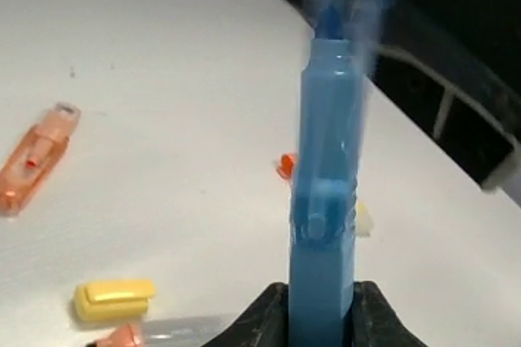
Prompt: What's the grasp width for the yellow cap at (112, 300)? In centimetres, please. Tell me briefly.
Response: The yellow cap at (112, 300) is roughly 2.3 centimeters across.

Prompt: How long is the yellow cap at (112, 300)? In centimetres, please. Answer in a sentence.
Response: Taking its longest dimension, the yellow cap at (112, 300) measures about 4.2 centimeters.

Prompt: Please tell me whether the yellow cap at (112, 300) or the orange highlighter at (43, 146) is farther from the camera. Answer in a sentence.
Response: For the yellow cap at (112, 300) versus the orange highlighter at (43, 146), the deeper object is the orange highlighter.

